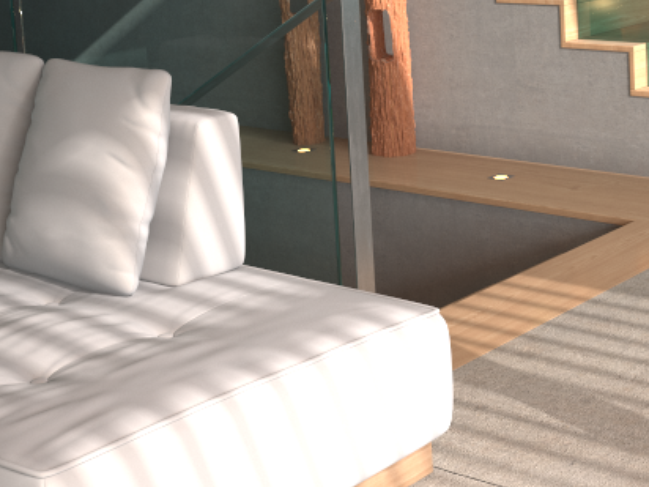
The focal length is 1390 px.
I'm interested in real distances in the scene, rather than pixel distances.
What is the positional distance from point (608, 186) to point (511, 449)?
233cm

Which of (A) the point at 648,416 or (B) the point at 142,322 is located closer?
(B) the point at 142,322

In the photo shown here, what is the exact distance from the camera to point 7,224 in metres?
3.41

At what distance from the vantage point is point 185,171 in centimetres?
321

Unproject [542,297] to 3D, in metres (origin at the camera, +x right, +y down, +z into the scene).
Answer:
(0.64, 0.16, 4.13)

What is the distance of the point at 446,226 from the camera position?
5459 mm

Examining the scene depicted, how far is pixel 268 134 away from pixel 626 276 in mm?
1220

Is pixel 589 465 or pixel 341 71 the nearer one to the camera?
pixel 589 465

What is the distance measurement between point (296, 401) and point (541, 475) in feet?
2.17

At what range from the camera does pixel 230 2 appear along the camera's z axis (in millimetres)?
3799

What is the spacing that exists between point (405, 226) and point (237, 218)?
235cm

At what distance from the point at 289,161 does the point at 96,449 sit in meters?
1.53

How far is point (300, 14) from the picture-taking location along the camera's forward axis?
363 centimetres

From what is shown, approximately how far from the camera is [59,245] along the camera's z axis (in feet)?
10.6

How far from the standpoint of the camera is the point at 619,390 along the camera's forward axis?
11.2 feet

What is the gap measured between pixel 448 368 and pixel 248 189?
1.13 metres

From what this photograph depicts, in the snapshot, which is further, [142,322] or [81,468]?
[142,322]

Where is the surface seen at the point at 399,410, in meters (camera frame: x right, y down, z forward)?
(0.15, 0.33, 2.89)

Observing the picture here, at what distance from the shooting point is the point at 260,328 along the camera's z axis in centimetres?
287

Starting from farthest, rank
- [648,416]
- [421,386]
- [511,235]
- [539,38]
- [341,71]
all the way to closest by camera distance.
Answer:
1. [341,71]
2. [539,38]
3. [511,235]
4. [648,416]
5. [421,386]

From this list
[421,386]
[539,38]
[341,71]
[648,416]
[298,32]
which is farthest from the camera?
[341,71]

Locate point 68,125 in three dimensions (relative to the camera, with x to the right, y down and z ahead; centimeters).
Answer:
(-57, -27, 323)

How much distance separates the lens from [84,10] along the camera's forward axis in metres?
4.26
